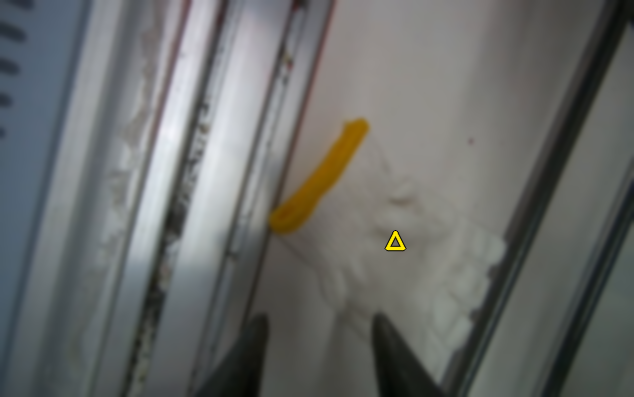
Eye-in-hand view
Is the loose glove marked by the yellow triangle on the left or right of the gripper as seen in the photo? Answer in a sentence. The loose glove marked by the yellow triangle lies to the gripper's right.
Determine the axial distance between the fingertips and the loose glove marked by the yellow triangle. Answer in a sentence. The forward distance from the fingertips along the approach axis to the loose glove marked by the yellow triangle is 61 millimeters.
